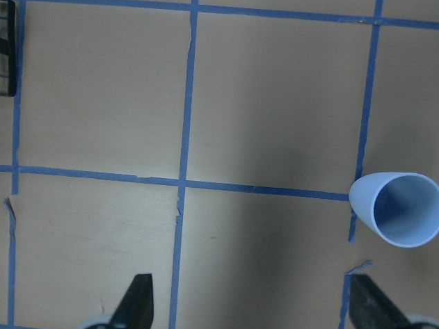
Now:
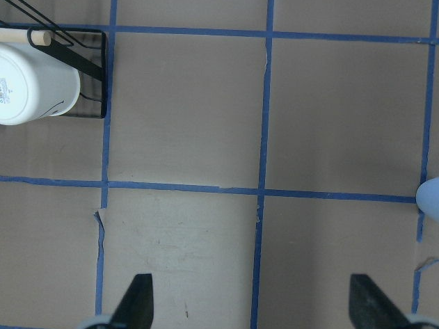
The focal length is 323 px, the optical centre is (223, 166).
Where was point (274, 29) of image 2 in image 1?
[200, 2]
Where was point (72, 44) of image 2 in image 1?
out of view
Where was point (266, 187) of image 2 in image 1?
[187, 178]
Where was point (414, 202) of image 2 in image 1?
[347, 200]
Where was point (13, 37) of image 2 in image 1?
out of view
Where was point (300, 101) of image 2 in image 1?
[227, 85]
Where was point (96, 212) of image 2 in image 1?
[6, 199]
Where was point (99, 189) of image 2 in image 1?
[10, 174]
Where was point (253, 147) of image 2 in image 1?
[174, 134]
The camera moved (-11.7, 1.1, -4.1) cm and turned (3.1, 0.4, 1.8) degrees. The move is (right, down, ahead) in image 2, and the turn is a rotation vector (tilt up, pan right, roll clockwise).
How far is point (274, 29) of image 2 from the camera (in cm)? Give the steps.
In image 1: (200, 2)
Lens distortion: small
Without the rotation = (200, 2) rotated by (-3.1, -0.4, -1.8) degrees = (194, 24)
Parallax in x = 194 − 274 = -80 px
Pixels from centre = 194 − 223 = -29 px
Depth = (focal length × move right − pixels from centre × move ahead) / parallax = (323 × (-11.7) − (-29) × (-4.1)) / (-80) = (-3779.1 − 118.9) / (-80) = -3898 / (-80) = 48.7 cm
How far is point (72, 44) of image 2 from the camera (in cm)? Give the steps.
In image 1: out of view, so can't triangulate
Estimated depth ≈ 47.8 cm
